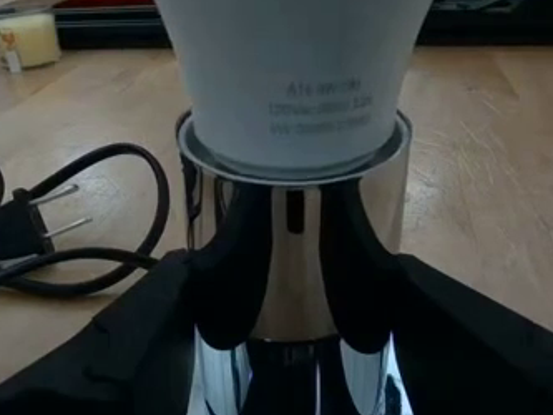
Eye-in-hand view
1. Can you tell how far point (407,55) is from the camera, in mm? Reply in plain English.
Looking through the camera, point (407,55) is about 80 millimeters away.
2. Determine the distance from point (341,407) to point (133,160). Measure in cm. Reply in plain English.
Measured point to point, point (341,407) and point (133,160) are 18.8 centimeters apart.
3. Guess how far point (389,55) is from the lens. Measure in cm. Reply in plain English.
Relative to the camera, point (389,55) sits at a depth of 7.4 centimeters.
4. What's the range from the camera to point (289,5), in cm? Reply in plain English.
The distance from the camera to point (289,5) is 6.4 centimeters.
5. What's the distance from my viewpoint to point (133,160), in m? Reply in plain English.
The z-distance from the camera to point (133,160) is 0.262 meters.
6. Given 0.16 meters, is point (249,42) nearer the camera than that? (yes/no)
yes
